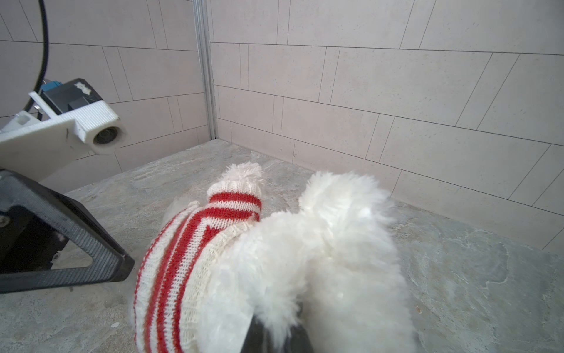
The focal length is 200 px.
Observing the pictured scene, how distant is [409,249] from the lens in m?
0.408

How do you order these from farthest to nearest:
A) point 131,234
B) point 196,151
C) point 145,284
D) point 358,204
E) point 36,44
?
point 196,151 > point 36,44 > point 131,234 > point 145,284 > point 358,204

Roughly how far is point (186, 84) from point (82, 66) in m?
0.292

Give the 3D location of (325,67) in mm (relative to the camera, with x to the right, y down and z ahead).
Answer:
(150, -320, 552)

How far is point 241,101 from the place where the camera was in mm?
761

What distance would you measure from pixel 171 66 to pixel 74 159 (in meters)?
0.659

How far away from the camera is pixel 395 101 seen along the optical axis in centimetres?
49.5

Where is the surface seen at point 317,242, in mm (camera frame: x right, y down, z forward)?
(21, 23, 91)

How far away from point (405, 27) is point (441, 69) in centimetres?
11.4

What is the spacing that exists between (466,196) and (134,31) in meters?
0.990

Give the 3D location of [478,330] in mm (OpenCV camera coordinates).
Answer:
(305, 192, 291)

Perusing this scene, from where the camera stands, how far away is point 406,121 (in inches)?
19.56

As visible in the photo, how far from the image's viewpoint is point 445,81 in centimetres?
43.1

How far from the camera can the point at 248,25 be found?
0.629 meters

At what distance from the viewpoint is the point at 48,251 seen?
147mm

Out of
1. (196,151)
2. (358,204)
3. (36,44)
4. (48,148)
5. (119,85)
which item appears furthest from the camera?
(196,151)

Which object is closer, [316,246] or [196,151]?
[316,246]

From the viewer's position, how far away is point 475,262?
15.42 inches

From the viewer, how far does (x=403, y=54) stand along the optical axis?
1.481 feet

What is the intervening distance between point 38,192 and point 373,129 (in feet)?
2.035

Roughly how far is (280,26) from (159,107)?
1.537 ft

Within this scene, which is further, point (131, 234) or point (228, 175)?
point (131, 234)

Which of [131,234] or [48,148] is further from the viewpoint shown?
[131,234]
